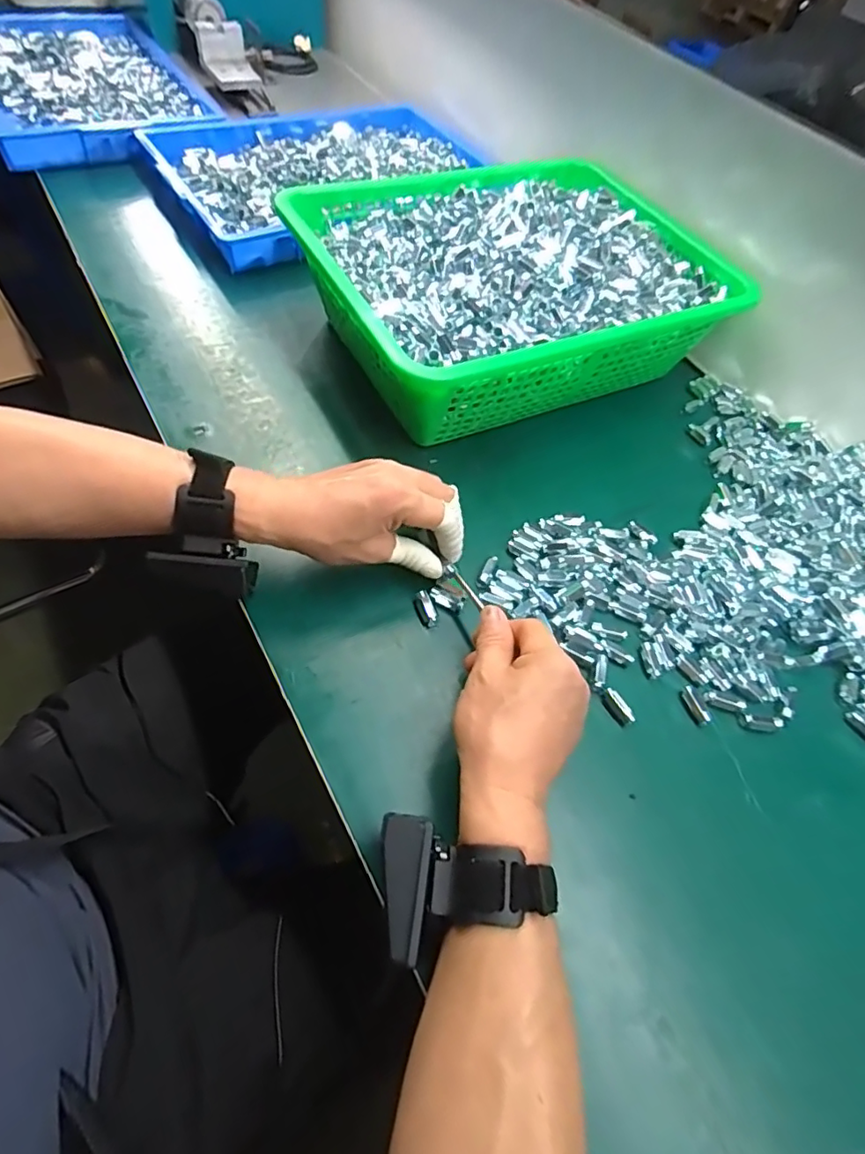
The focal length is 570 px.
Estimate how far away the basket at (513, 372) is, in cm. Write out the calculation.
Endpoints: (377, 394), (757, 284)
Physical span ≈ 40.5 cm
Apparent span = √((757 − 377)² + (394 − 284)²) = 396 px
Depth = focal length × physical span ÷ apparent span = 570 × 40.5 ÷ 396 = 58.3 cm
